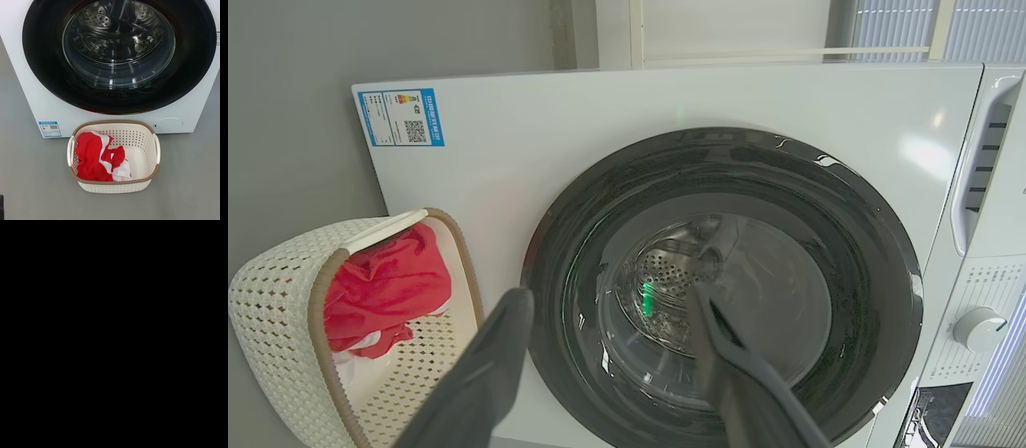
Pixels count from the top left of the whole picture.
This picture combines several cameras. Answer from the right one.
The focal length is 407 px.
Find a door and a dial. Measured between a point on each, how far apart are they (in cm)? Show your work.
Door: at (868, 268), depth ≈ 40.7 cm
Dial: at (979, 328), depth ≈ 43.1 cm
Offset in the image plane ≈ 16.0 cm
Depth offset = 43.1 − 40.7 = 2.4 cm
Total distance = √(offset in the image plane² + depth offset²) = √(16.0² + 2.4²) = 16.2 cm
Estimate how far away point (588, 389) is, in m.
0.550
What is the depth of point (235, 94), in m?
0.354
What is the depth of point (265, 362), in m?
0.370
